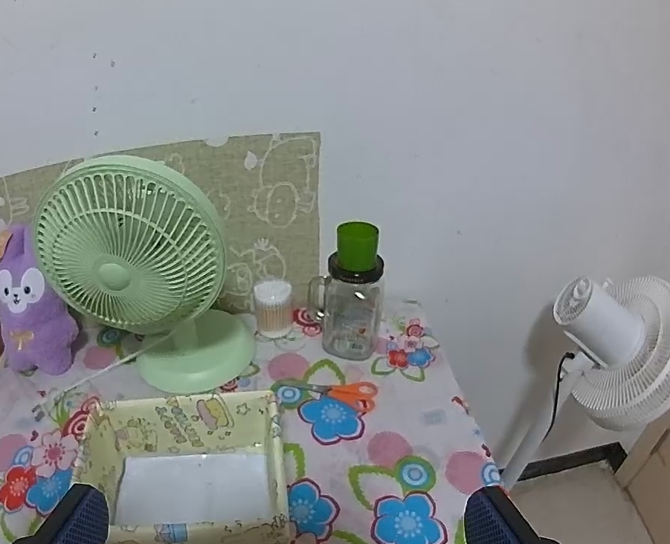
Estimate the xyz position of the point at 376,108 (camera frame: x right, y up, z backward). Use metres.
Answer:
(0.061, 0.231, -0.615)

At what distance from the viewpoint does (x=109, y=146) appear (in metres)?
0.561

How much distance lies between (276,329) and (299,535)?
0.326m

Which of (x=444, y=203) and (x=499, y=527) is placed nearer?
(x=499, y=527)

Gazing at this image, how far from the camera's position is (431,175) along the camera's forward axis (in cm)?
68.1

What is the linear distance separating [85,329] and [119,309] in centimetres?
30.0

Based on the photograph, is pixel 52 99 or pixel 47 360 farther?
pixel 47 360

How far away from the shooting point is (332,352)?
0.642m

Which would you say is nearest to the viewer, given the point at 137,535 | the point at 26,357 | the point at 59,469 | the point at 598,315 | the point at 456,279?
the point at 137,535

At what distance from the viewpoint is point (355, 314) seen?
0.594 meters

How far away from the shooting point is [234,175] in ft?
2.051

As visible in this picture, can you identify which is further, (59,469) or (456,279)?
(456,279)

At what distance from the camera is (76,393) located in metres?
0.553

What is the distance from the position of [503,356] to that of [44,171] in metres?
0.903

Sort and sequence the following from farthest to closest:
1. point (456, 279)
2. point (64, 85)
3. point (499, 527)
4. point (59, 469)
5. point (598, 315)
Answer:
point (456, 279) > point (598, 315) > point (64, 85) > point (59, 469) > point (499, 527)

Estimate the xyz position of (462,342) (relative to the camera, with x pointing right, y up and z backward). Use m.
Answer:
(0.251, -0.130, -0.865)

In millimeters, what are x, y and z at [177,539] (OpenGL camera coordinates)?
(-125, -212, -305)

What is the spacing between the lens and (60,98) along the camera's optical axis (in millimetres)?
508

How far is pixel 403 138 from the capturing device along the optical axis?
25.38 inches

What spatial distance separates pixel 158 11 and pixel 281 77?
0.185 metres

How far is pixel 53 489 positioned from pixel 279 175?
0.510 metres

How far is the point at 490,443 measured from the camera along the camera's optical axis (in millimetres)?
1066

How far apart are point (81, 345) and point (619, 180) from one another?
3.250ft
